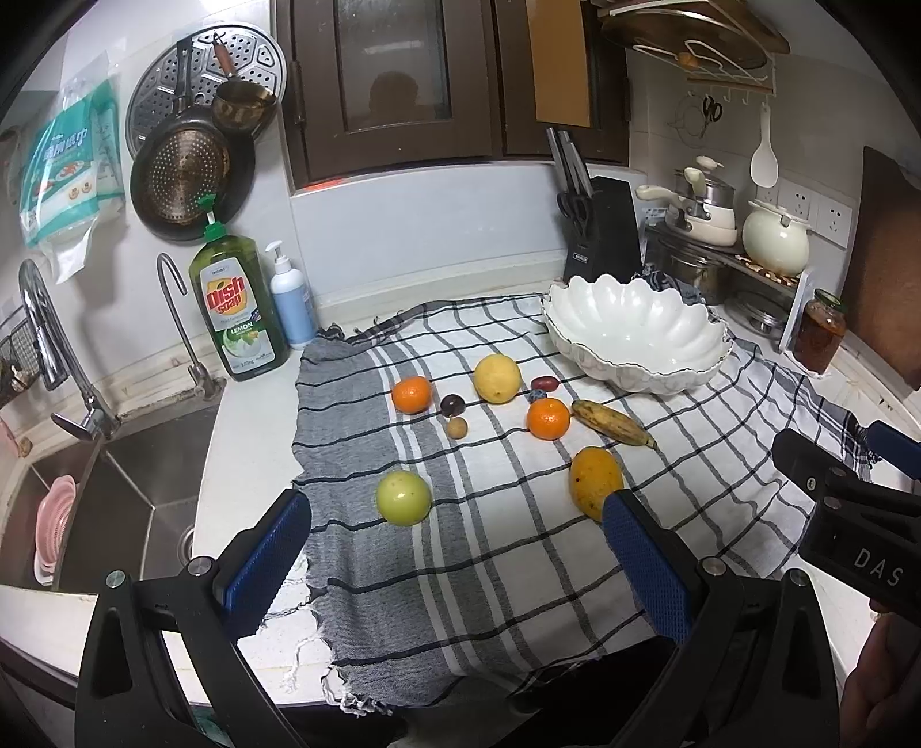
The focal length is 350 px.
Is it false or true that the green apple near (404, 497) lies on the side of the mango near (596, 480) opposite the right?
true

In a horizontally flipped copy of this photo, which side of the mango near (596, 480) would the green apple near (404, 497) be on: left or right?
right

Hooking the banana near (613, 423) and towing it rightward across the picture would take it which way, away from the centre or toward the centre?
away from the centre

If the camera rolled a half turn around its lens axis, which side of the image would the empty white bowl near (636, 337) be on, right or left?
left

